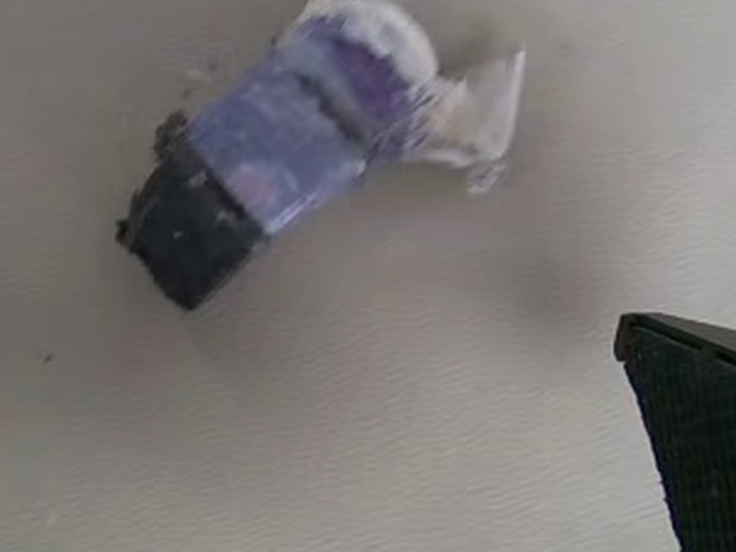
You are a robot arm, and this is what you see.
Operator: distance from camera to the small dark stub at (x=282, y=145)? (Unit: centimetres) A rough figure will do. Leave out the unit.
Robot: 10
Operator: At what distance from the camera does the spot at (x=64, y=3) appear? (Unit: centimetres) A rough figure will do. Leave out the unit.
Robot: 11
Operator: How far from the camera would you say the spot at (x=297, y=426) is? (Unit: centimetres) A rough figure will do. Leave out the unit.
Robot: 12
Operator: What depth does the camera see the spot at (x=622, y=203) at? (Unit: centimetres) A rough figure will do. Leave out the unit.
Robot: 12
